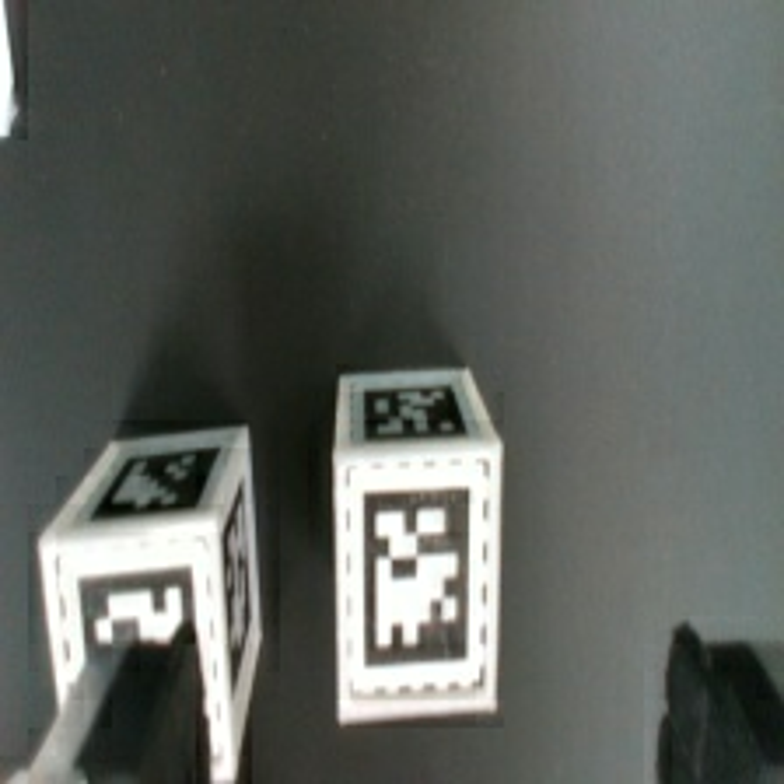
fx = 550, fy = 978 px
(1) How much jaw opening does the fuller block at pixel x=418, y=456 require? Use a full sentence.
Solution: The estimated width of the fuller block at pixel x=418, y=456 is 29 mm.
